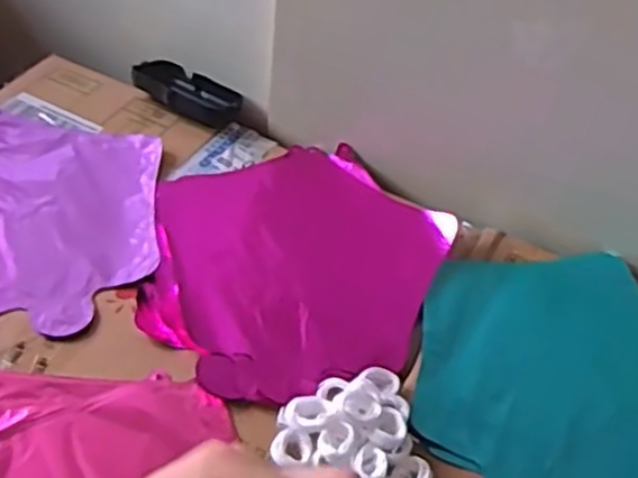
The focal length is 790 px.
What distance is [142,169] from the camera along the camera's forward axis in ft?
2.286

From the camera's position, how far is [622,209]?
68.1 centimetres

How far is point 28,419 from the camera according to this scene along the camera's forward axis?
0.516m

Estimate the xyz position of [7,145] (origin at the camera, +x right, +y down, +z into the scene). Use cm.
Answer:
(-28.8, -8.6, 71.5)

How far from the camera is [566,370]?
0.593 meters

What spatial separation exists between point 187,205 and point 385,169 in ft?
0.588

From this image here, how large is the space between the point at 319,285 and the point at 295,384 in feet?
0.329

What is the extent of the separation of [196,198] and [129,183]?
0.199 feet

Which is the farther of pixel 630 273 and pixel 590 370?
pixel 630 273

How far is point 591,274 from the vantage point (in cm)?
66.1

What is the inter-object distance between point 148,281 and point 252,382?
0.398 ft

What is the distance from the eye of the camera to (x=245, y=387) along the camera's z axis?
0.547 m

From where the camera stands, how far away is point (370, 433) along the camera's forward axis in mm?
514

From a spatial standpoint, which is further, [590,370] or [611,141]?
[611,141]

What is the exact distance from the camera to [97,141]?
725mm

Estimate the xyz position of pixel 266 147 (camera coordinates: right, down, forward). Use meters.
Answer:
(-0.051, -0.087, 0.754)

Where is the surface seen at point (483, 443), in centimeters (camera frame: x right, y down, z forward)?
(11.0, 13.9, 53.9)

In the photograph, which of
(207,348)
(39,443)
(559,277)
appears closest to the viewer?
(39,443)

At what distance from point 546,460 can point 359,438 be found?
0.133m

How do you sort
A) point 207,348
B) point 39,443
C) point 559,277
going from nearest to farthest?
point 39,443, point 207,348, point 559,277

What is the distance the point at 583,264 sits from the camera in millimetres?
674

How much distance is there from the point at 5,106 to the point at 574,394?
0.573 m
